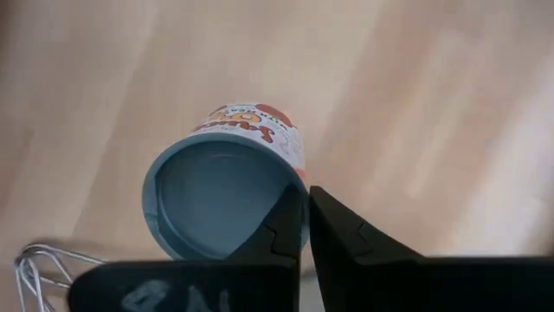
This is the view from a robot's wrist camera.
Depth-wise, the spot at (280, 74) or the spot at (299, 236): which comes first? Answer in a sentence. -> The spot at (299, 236) is closer to the camera.
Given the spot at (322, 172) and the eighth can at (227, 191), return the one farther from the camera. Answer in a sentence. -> That would be the spot at (322, 172).
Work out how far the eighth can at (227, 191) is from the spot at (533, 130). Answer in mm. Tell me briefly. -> Somewhere around 287 mm.
